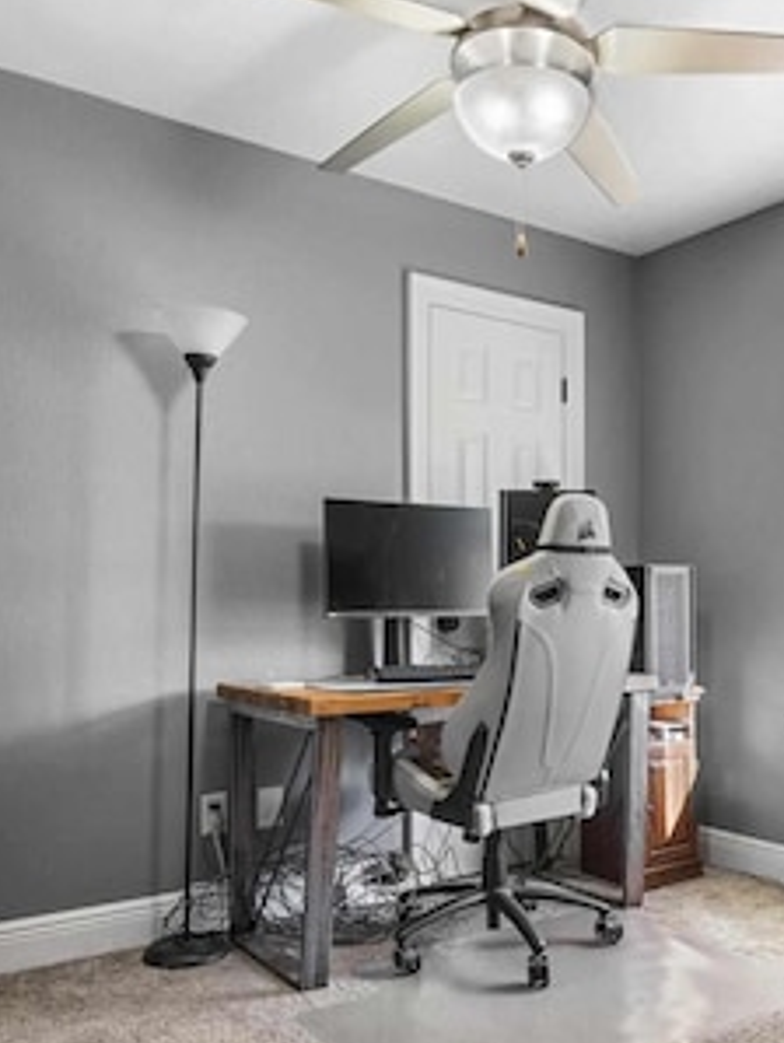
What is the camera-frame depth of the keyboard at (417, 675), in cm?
329.2
